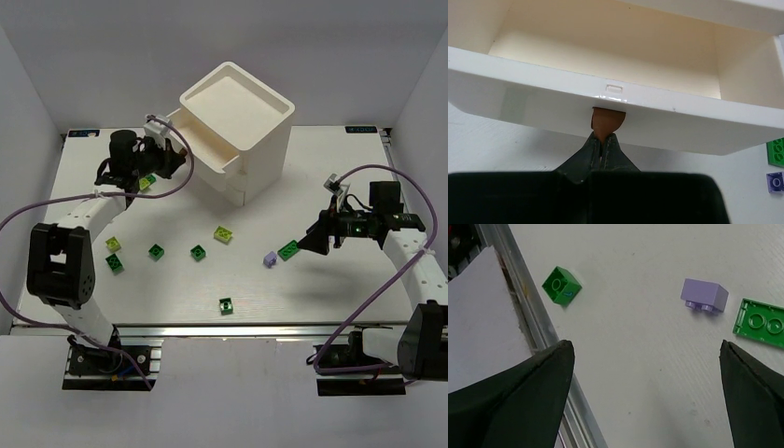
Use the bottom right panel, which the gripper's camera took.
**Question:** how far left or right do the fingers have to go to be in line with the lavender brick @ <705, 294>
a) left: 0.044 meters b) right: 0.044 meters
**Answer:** b

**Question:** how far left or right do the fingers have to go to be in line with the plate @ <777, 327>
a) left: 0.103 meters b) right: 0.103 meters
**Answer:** b

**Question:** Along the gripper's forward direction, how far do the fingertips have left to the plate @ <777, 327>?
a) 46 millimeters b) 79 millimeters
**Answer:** b

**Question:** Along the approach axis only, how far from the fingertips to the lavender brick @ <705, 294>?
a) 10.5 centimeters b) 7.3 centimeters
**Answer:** a

